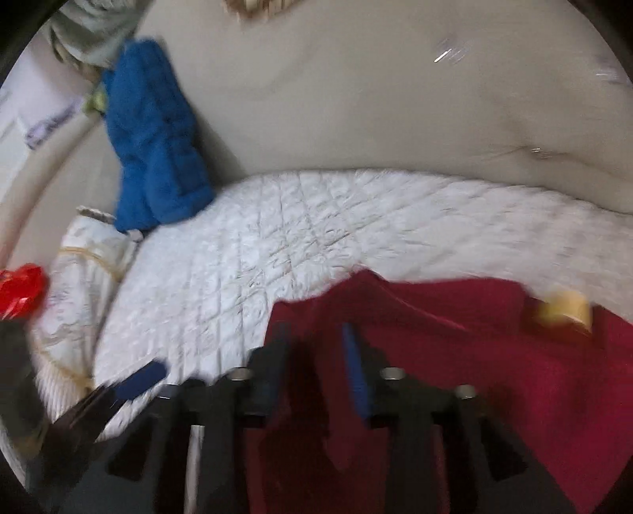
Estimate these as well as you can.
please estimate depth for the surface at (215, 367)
Roughly 20.7 centimetres.
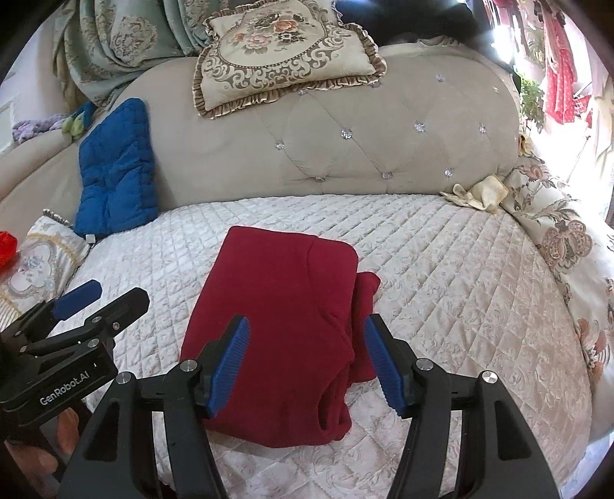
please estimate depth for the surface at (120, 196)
Roughly 57.1 centimetres.
